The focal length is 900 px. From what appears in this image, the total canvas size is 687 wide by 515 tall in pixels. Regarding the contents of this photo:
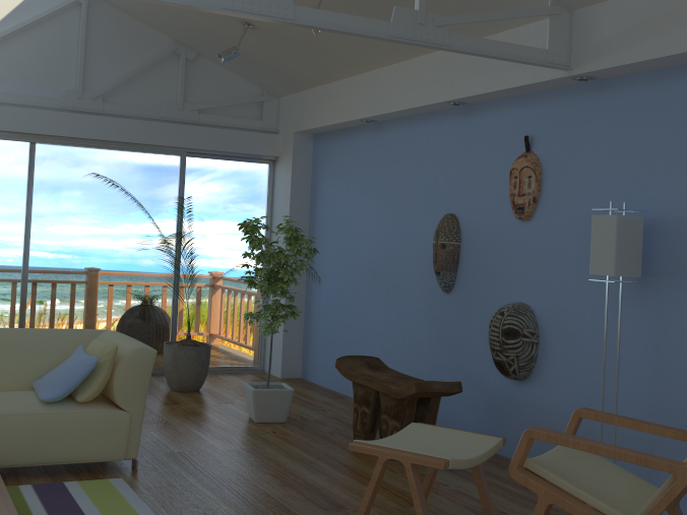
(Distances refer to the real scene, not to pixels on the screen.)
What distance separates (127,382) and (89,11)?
410 centimetres

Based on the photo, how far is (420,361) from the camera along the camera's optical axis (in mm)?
6409

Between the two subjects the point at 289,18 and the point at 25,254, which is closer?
the point at 289,18

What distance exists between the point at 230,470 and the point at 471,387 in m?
1.78

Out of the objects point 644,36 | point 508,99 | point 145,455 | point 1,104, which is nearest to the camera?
point 644,36

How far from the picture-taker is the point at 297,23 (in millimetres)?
4053

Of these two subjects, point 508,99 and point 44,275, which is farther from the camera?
point 44,275

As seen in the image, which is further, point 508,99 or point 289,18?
point 508,99

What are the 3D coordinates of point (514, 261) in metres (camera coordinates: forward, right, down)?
(5.51, 1.04, 0.02)

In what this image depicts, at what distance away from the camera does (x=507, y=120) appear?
5610 mm

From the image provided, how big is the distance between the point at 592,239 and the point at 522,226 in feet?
2.98

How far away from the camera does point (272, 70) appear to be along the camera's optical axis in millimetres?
7643

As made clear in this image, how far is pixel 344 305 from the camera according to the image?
7.47 meters

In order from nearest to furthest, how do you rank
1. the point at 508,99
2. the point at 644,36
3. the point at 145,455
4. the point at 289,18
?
1. the point at 289,18
2. the point at 644,36
3. the point at 145,455
4. the point at 508,99

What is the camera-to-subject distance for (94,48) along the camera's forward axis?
24.8 feet

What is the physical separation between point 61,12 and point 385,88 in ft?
9.60

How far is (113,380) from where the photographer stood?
4661 mm

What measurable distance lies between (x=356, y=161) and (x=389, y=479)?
10.5 ft

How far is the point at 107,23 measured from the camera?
761 cm

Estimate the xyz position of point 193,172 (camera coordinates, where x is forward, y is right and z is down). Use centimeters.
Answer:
(804, -135, -77)

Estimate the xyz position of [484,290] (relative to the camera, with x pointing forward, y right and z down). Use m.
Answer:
(5.77, 0.89, 0.21)

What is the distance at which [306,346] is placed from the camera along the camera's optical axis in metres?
8.08

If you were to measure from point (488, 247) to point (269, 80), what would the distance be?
3.09 meters
